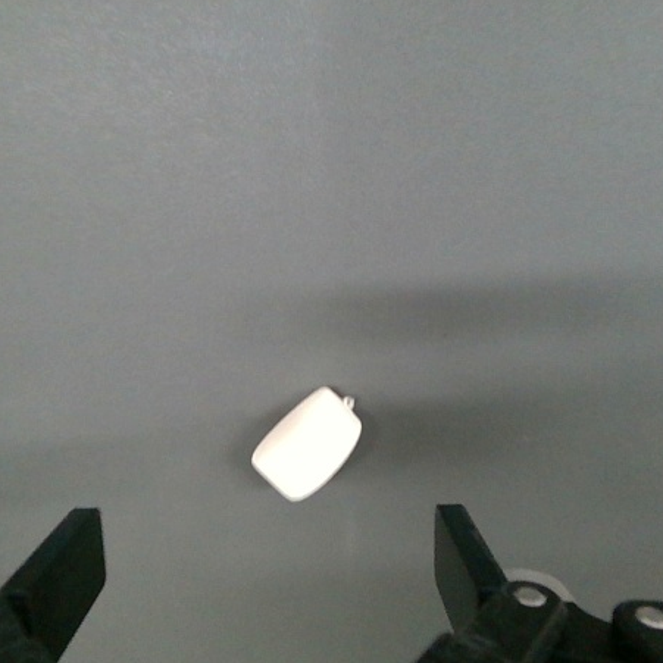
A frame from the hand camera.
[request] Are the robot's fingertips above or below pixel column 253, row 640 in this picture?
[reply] above
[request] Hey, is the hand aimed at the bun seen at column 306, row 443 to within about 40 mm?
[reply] yes
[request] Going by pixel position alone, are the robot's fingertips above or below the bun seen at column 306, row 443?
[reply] below
